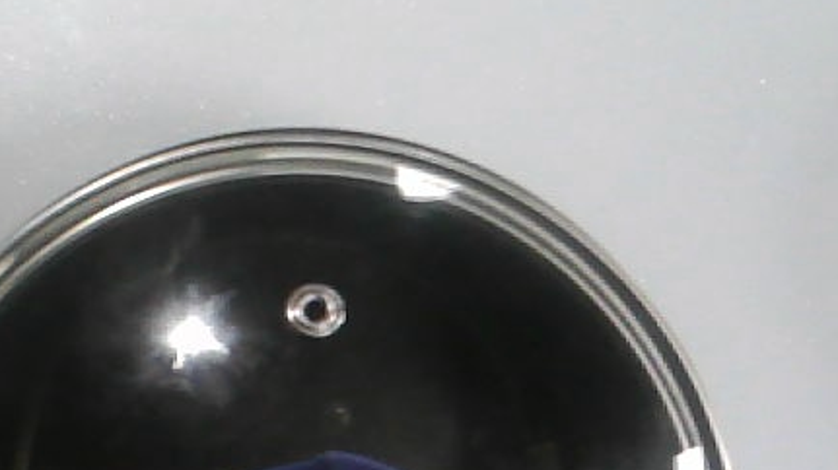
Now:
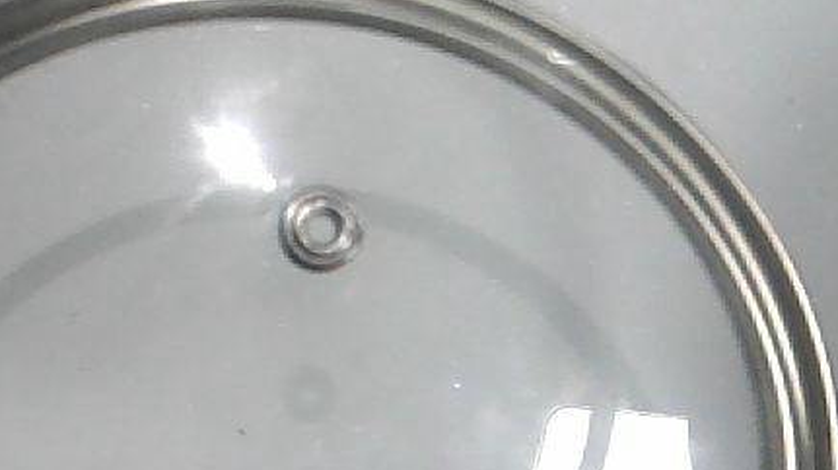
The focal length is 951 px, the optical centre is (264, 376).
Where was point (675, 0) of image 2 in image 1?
out of view
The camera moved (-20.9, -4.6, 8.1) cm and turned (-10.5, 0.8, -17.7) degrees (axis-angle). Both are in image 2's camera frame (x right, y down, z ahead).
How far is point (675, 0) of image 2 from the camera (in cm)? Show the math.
In image 1: out of view, so can't triangulate
Depth by eye: about 17.3 cm
